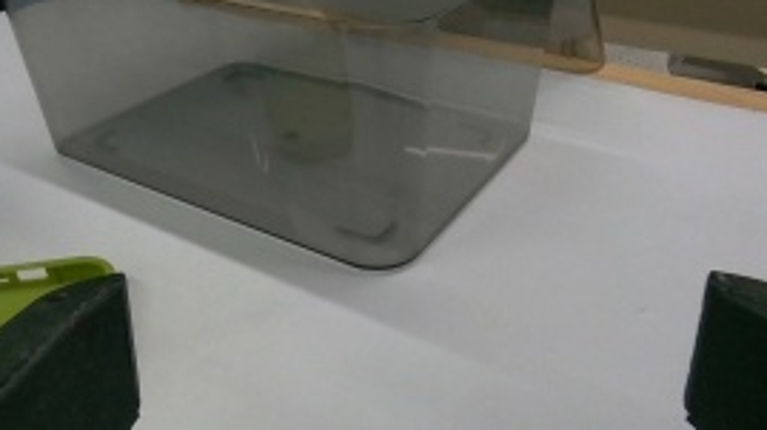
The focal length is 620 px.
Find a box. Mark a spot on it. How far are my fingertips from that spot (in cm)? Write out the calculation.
Where the fingertips would meet: pixel (406, 305), depth ≈ 11.2 cm
Box: pixel (286, 64), depth ≈ 21.5 cm
Forward = object depth − fingertip depth = 21.5 − 11.2 = 10.3 cm
Right of the fingertips ≈ -3.4 cm
Down from the fingertips ≈ -7.7 cm
Distance = √(forward² + right² + down²) = √(10.3² + (-3.4)² + (-7.7)²) = 13.3 cm
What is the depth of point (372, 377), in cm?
20.7
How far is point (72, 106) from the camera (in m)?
0.30
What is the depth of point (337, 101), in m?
0.21
